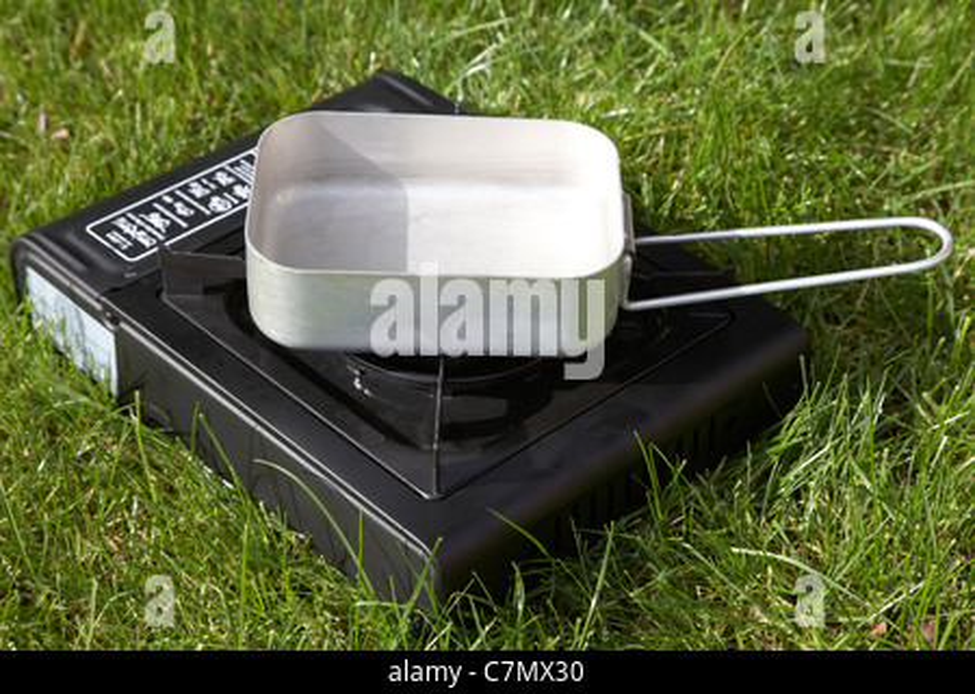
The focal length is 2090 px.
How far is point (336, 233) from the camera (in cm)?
104.2
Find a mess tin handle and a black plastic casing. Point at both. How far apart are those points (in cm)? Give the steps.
Mess tin handle: at (794, 283), depth: about 97.6 cm
Black plastic casing: at (336, 465), depth: about 95.2 cm
Difference across the image: about 22.8 cm
Depth difference = 97.6 - 95.2 = 2.4 cm
Total distance = sqrt(difference across the image^2 + depth difference^2) = sqrt(22.8^2 + 2.4^2) = 22.9 cm
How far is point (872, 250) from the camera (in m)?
1.196
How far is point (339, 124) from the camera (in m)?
1.040
